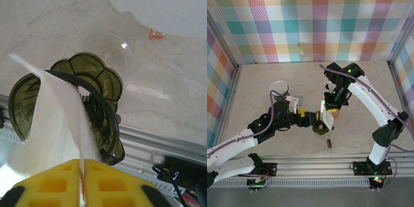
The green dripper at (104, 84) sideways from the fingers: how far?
Right by 2.8 centimeters.
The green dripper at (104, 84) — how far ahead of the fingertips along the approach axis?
Approximately 12.0 centimeters.
